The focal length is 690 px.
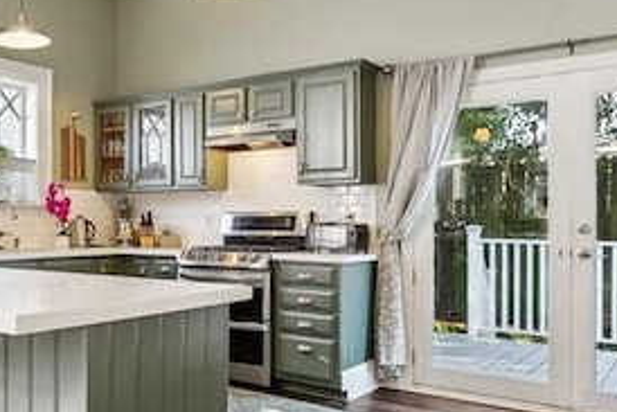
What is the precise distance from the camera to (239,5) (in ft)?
18.2

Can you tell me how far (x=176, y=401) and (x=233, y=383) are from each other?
2.99 m

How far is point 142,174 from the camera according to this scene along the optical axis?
5631 mm

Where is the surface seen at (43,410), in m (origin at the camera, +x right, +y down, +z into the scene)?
(-0.68, 0.54, 1.68)

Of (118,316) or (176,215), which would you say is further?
(176,215)

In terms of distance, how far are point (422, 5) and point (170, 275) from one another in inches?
102

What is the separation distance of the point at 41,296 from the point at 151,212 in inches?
171

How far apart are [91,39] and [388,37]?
2.65 meters

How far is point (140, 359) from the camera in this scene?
1.78 metres

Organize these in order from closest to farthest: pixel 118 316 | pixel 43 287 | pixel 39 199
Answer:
pixel 118 316 < pixel 43 287 < pixel 39 199

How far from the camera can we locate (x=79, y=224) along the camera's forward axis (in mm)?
5639

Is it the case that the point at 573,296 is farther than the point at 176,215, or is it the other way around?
the point at 176,215

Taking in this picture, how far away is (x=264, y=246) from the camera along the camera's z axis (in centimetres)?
523

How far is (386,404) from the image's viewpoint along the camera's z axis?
14.8ft

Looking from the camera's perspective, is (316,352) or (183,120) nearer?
(316,352)

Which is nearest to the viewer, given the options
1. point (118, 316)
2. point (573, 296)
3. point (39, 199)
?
point (118, 316)

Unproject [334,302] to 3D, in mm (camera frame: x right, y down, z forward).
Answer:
(121, 606, 4461)

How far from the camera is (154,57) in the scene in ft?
19.6

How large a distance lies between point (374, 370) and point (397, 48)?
220 centimetres

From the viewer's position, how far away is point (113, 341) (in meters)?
1.68

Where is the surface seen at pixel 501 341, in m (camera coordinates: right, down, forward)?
(1.13, 0.84, 4.71)

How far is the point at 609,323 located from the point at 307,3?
2881mm

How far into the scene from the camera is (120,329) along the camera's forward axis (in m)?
1.70
